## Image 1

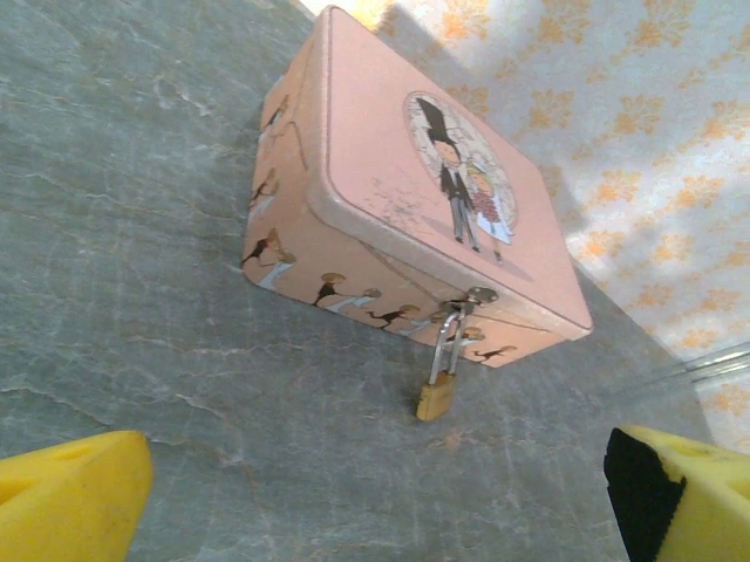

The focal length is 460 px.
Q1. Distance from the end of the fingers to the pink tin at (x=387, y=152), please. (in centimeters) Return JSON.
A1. {"answer_cm": 19.4}

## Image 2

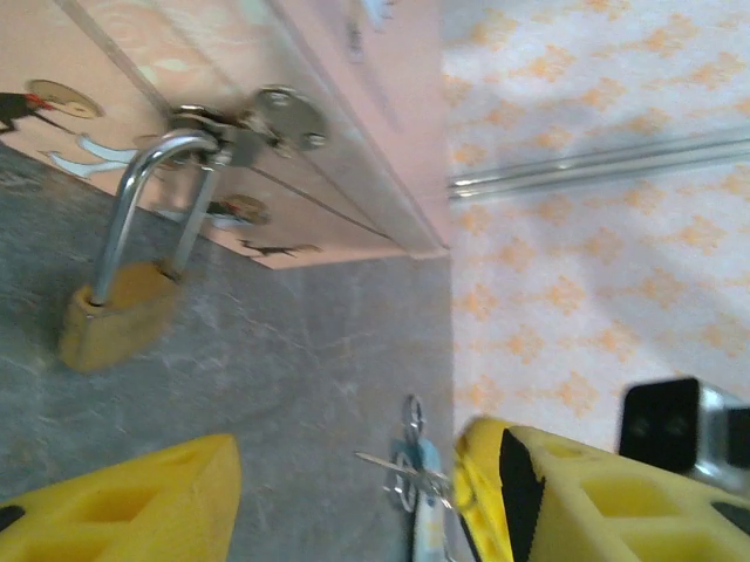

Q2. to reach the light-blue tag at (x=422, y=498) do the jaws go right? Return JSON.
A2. {"answer": true}

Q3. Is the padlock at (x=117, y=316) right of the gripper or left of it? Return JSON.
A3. {"answer": "left"}

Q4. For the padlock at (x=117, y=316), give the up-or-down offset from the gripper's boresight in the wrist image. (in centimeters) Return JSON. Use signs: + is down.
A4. {"down_cm": -1.5}

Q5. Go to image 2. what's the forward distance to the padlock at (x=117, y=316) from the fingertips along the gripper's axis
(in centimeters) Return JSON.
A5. {"answer_cm": 2.8}

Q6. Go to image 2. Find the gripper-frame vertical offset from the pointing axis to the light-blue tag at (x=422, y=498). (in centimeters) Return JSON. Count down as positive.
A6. {"down_cm": 25.9}

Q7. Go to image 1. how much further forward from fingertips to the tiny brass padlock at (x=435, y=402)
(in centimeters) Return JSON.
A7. {"answer_cm": 16.1}

